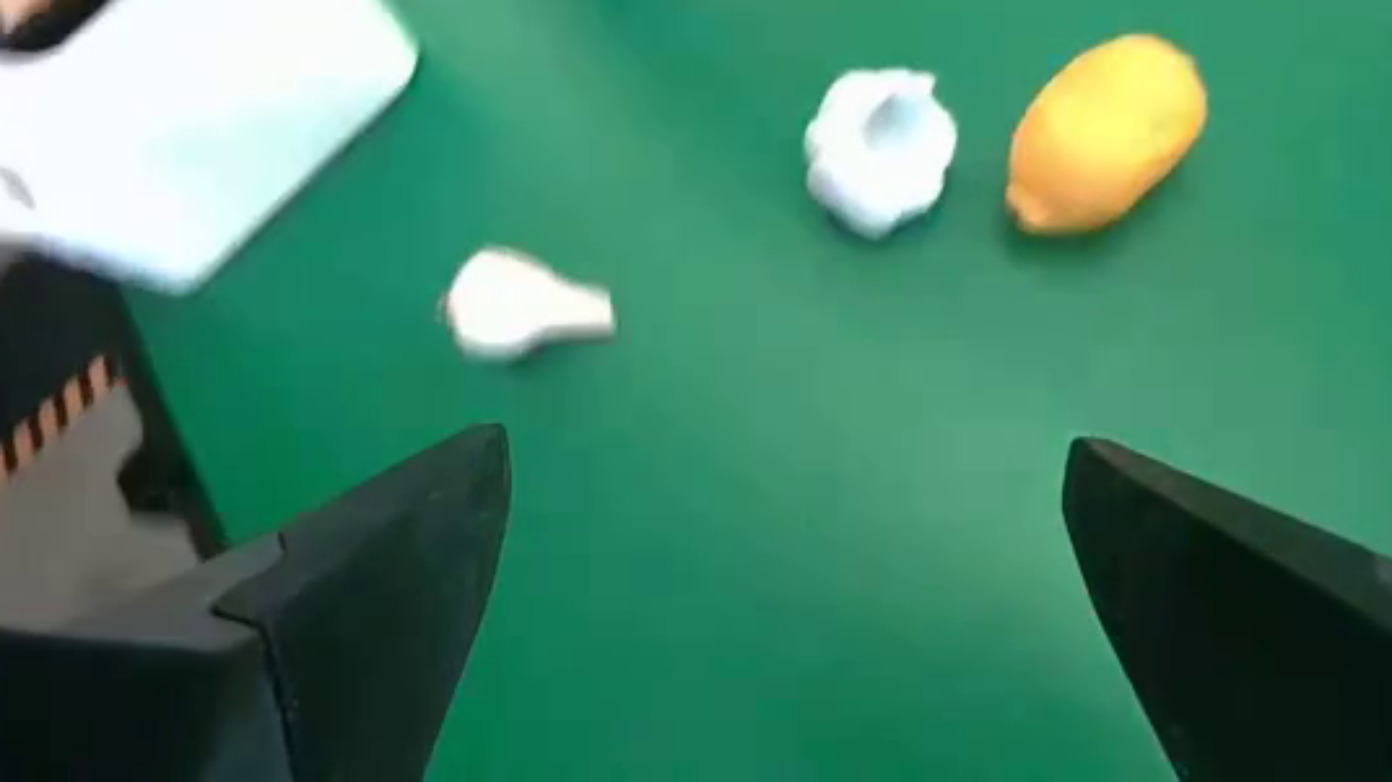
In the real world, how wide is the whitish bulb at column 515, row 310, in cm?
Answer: 5.6 centimeters wide.
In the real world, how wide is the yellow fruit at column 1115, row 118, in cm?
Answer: 5.0 centimeters wide.
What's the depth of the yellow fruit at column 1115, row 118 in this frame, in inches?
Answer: I'd say 10.9 inches.
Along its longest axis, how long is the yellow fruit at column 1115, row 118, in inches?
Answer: That's around 3.0 inches.
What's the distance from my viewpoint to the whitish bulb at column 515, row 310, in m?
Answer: About 0.334 meters from the camera.
